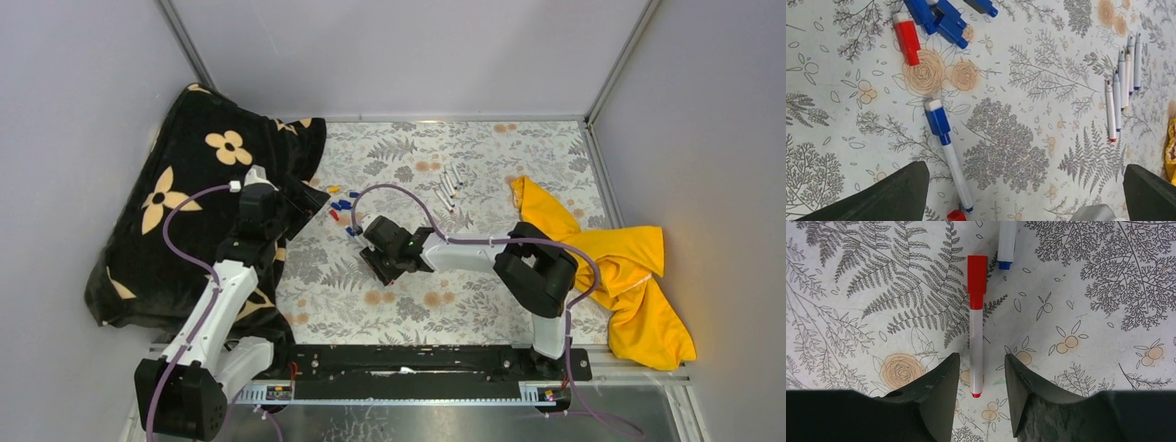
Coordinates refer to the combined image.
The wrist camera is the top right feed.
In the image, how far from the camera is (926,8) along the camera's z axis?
0.985ft

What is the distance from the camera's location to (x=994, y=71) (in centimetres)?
36.1

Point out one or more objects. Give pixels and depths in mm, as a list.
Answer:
- blue-capped pen (947, 148): 322 mm

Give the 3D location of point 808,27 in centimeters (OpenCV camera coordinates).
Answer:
(-11.6, -5.6, 26.3)

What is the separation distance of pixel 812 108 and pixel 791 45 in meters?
0.043

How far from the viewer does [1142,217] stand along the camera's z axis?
11.8 centimetres

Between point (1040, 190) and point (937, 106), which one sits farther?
point (1040, 190)

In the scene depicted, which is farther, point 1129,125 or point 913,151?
point 1129,125

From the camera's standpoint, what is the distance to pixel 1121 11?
0.497m

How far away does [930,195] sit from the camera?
1.053 ft

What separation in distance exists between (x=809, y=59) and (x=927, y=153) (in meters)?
0.114

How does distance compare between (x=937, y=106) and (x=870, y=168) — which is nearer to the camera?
(x=870, y=168)

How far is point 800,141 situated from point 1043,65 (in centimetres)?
25.1

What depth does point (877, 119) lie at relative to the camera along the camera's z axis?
0.960 feet

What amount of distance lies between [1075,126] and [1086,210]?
22.1 cm

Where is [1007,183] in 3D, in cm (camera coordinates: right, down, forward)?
(2.9, 7.8, 37.5)

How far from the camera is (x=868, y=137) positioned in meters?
0.288

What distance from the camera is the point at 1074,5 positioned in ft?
1.424
